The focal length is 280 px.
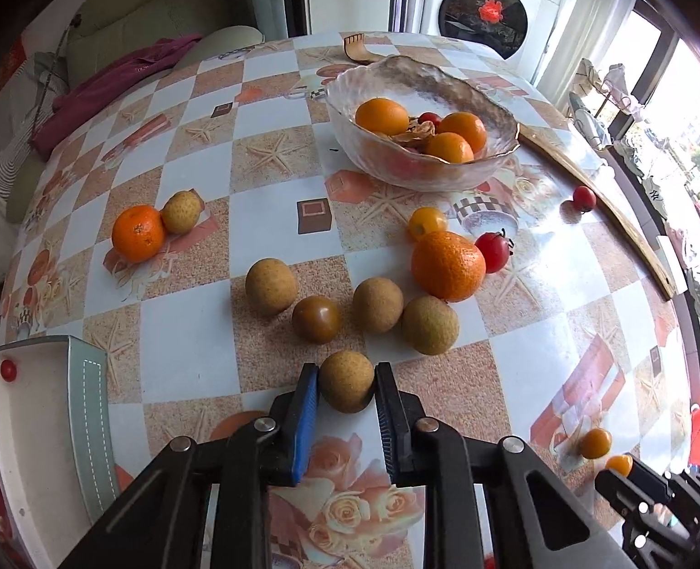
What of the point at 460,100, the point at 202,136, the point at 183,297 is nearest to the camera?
the point at 183,297

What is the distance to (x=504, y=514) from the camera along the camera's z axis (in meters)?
0.04

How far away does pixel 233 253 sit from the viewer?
0.503ft

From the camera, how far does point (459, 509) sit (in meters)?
0.04

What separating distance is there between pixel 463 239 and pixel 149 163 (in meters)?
0.26

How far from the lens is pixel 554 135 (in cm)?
21.5

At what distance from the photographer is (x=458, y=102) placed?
17.9 centimetres

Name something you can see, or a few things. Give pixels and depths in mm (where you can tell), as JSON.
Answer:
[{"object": "white tray", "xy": [30, 443]}, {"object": "tan longan", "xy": [347, 382], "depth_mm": 104}, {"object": "dark brown tomato", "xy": [316, 319], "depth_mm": 121}, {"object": "orange", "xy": [448, 266], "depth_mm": 119}]

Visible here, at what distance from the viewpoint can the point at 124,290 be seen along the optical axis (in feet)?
0.47

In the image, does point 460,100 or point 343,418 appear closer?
point 343,418

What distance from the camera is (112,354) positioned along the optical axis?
0.416 ft

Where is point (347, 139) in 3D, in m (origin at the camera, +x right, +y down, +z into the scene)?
(-0.001, -0.083, 0.146)

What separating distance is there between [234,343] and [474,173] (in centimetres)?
15.7

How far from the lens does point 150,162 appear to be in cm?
19.1

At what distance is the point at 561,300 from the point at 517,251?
0.04 m

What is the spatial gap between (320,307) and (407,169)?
8.4cm

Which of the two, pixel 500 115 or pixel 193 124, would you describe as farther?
pixel 193 124

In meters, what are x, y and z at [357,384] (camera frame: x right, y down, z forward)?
(0.003, 0.039, 0.105)
